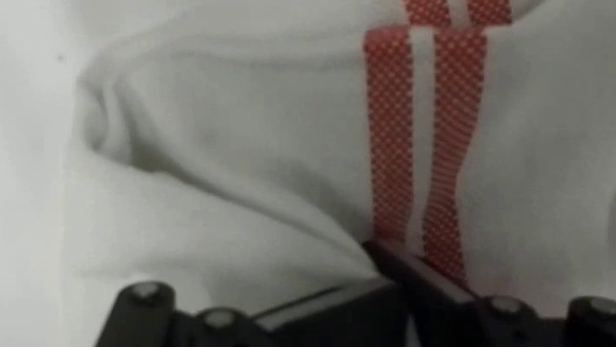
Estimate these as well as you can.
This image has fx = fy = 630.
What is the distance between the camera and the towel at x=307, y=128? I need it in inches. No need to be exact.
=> 6 in
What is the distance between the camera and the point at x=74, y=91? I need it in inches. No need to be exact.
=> 6 in
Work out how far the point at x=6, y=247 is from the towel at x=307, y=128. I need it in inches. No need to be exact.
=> 3 in
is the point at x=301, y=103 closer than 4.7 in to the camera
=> no
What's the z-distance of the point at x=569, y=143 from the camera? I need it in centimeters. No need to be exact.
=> 17 cm
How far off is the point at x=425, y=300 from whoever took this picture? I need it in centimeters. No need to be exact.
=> 14 cm
